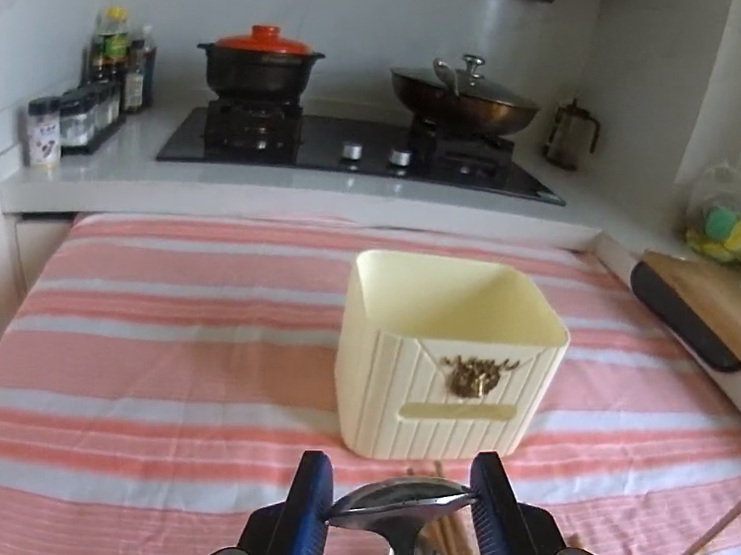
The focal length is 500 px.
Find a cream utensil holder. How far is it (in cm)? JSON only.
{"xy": [453, 349], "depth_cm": 33.9}
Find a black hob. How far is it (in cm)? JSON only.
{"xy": [287, 149], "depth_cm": 83.1}
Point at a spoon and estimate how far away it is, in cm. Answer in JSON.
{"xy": [395, 506], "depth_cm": 10.3}
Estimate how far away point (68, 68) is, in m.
0.726
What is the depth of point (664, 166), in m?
0.953
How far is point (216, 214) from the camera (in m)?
0.682
